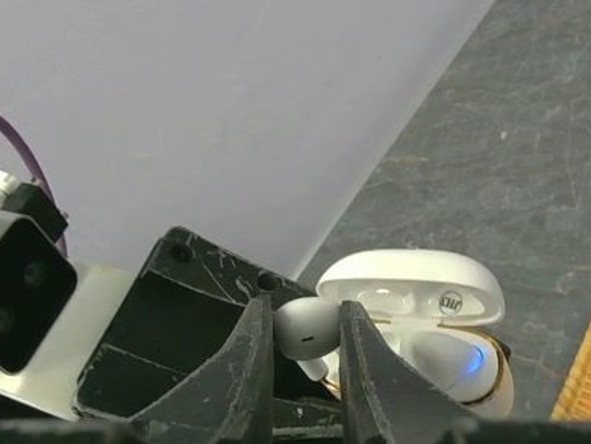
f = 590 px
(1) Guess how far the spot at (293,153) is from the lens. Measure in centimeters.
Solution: Maybe 74.9 cm.
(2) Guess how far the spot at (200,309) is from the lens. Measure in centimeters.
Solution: Maybe 21.2 cm.
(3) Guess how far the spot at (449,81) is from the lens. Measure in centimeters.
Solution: Maybe 72.3 cm.
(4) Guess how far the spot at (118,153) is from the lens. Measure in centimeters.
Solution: Maybe 64.6 cm.
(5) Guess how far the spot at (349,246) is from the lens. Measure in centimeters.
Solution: Maybe 67.3 cm.
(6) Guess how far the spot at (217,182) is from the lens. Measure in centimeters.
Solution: Maybe 70.9 cm.
